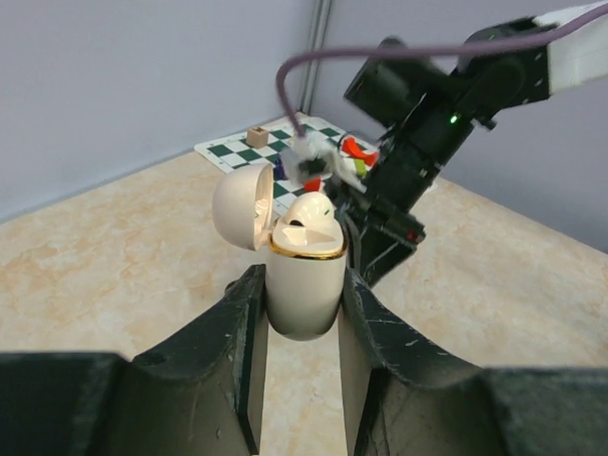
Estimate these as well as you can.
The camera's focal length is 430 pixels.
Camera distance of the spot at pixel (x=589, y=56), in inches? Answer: That's 13.2 in.
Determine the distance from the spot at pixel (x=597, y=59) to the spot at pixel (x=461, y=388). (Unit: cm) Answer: 39.8 cm or so.
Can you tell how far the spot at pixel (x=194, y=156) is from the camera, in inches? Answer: The spot at pixel (x=194, y=156) sits about 29.7 in away.
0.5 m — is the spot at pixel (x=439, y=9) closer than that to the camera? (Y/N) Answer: N.
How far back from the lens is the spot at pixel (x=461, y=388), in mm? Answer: Depth: 36 mm.
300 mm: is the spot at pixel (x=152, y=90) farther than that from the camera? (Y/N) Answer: Y.
